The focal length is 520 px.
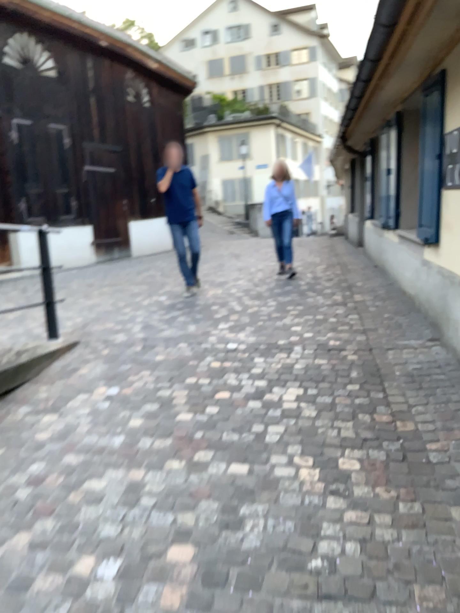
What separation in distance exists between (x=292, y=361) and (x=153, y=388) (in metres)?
1.03

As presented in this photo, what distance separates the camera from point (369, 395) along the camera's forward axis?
311 centimetres

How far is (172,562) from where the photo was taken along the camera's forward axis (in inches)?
73.8

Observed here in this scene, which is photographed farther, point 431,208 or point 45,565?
point 431,208

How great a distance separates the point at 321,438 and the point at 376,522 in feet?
2.20

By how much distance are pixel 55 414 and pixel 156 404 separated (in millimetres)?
608

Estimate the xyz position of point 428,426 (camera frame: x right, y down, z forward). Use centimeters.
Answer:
(104, 66, 269)

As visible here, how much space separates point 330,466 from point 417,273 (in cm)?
277

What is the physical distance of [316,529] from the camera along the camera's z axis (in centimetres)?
200

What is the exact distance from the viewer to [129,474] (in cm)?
245

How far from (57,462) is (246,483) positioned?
983 millimetres

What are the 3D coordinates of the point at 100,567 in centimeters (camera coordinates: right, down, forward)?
(-47, 97, 188)

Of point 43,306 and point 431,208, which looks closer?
point 431,208

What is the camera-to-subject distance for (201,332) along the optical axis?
457cm

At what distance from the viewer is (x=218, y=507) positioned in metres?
2.17

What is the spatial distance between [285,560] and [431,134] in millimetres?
3421

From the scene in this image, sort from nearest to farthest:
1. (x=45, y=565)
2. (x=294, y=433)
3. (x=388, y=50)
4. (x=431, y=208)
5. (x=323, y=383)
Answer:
(x=45, y=565) → (x=294, y=433) → (x=323, y=383) → (x=388, y=50) → (x=431, y=208)

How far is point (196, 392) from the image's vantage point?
332 centimetres

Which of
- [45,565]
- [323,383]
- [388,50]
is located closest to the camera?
[45,565]

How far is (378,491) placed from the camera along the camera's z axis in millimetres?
2203

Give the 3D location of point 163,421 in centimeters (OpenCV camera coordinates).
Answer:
(-38, 70, 296)

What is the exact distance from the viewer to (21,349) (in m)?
4.20
